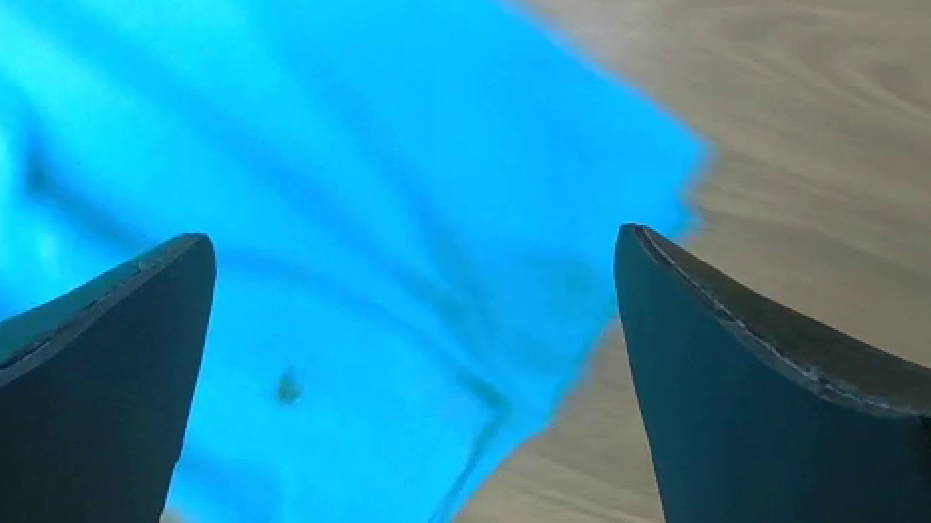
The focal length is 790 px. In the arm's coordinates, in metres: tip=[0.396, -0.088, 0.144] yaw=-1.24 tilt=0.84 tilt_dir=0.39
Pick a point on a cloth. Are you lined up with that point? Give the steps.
Cloth: pixel (114, 16)
Spot straight below the gripper: (447, 192)
Gap right in the image ≈ -0.111 m
Gap up in the image ≈ 0.060 m
Image right, in the arm's axes = (cos(yaw), sin(yaw)) = (cos(-1.24), sin(-1.24)) = (0.325, -0.946)
Image up, in the arm's axes = (-sin(yaw), cos(yaw)) = (0.946, 0.325)
Move = gap right * image right + gap up * image up = -0.111 * (0.325, -0.946) + 0.060 * (0.946, 0.325) = (0.021, 0.125) m
New position = tip + move = (0.396, -0.088) + (0.021, 0.125) = (0.417, 0.037) m
Length of the move = sqrt(0.021^2 + 0.125^2) = 0.127 m
Lined up (within 0.02 m)? 0.127 >= 0.02, so no
